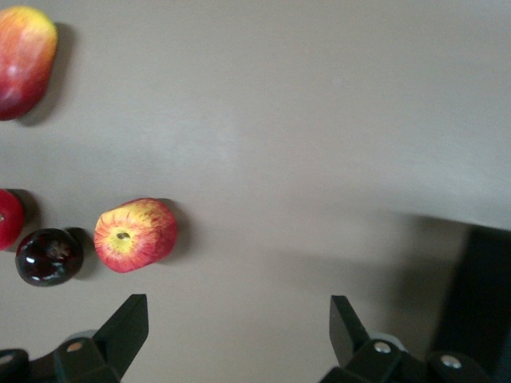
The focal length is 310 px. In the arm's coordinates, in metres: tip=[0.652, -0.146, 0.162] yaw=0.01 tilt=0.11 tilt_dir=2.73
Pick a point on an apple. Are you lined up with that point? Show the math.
Apple: at (134, 234)
Where the gripper would land: (264, 246)
Gap right in the image: about -0.112 m
Gap up in the image: about 0.023 m
Image right, in the arm's axes = (cos(yaw), sin(yaw)) = (cos(0.01), sin(0.01)) = (1.000, 0.010)
Image up, in the arm's axes = (-sin(yaw), cos(yaw)) = (-0.010, 1.000)
Move = gap right * image right + gap up * image up = -0.112 * (1.000, 0.010) + 0.023 * (-0.010, 1.000) = (-0.112, 0.022) m
Goal = tip + move = (0.652, -0.146) + (-0.112, 0.022) = (0.540, -0.124) m
Distance to move = sqrt((-0.112)^2 + 0.022^2) = 0.114 m
Lined up (within 0.02 m)? 0.114 >= 0.02, so no
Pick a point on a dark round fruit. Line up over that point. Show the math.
Dark round fruit: at (48, 255)
Where the gripper would land: (264, 246)
Gap right in the image: about -0.213 m
Gap up in the image: about -0.001 m
Image right, in the arm's axes = (cos(yaw), sin(yaw)) = (cos(0.01), sin(0.01)) = (1.000, 0.010)
Image up, in the arm's axes = (-sin(yaw), cos(yaw)) = (-0.010, 1.000)
Move = gap right * image right + gap up * image up = -0.213 * (1.000, 0.010) + (-0.001) * (-0.010, 1.000) = (-0.213, -0.003) m
Goal = tip + move = (0.652, -0.146) + (-0.213, -0.003) = (0.439, -0.149) m
Distance to move = sqrt((-0.213)^2 + (-0.003)^2) = 0.213 m
Already lined up (within 0.02 m)? 0.213 >= 0.02, so no
